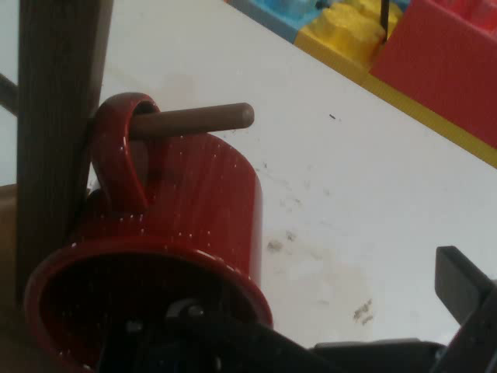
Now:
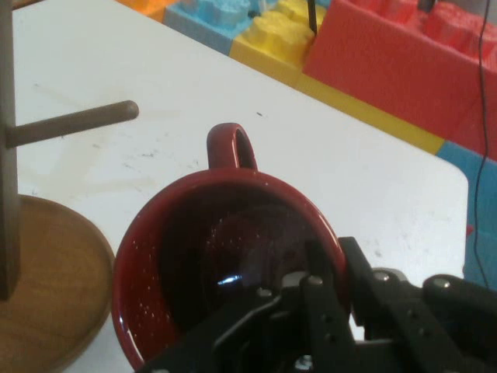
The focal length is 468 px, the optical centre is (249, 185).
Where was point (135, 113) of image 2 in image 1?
[251, 118]
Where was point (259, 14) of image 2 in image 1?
[328, 5]
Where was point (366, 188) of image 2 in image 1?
[446, 212]
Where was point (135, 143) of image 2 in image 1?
hidden
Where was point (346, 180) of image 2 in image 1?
[425, 201]
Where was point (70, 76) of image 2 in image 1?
[137, 56]
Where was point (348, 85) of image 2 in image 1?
[418, 91]
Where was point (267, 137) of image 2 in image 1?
[340, 143]
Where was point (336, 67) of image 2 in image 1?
[408, 70]
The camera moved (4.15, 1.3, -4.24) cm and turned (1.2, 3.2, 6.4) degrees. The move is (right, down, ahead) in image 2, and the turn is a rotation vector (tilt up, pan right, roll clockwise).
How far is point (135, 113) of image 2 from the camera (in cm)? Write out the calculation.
Match in image 1: (251, 118)
Lens distortion: small
With the camera's turn undone = (251, 118) rotated by (-1.2, -3.2, -6.4) degrees = (218, 130)
Parallax in x = 218 - 135 = 83 px
Pixels from centre = 218 - 249 = -31 px
Depth = (focal length * move right - pixels from centre * move ahead) / parallax = (468 * 4.15 - (-31) * (-4.24)) / 83 = (1942.2 - 131.44) / 83 = 1810.76 / 83 = 21.8 cm
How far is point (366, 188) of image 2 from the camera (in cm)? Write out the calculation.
Match in image 1: (446, 212)
Lens distortion: small
With the camera's turn undone = (446, 212) rotated by (-1.2, -3.2, -6.4) degrees = (418, 201)
Parallax in x = 418 - 366 = 52 px
Pixels from centre = 418 - 249 = 169 px
Depth = (focal length * move right - pixels from centre * move ahead) / parallax = (468 * 4.15 - 169 * (-4.24)) / 52 = (1942.2 - (-716.56)) / 52 = 2658.76 / 52 = 51.1 cm
